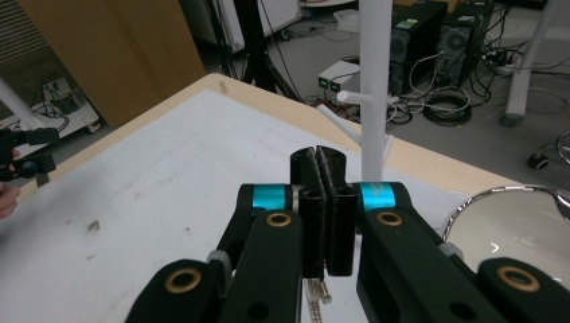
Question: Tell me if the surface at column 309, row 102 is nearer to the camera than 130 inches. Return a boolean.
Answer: True

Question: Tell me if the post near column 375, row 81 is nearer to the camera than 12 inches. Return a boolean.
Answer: True

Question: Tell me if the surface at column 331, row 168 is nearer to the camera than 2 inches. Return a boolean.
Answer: False

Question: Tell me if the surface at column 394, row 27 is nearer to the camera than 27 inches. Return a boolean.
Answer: False

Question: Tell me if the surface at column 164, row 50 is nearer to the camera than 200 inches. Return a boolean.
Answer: True

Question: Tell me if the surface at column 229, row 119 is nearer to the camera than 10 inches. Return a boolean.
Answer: False

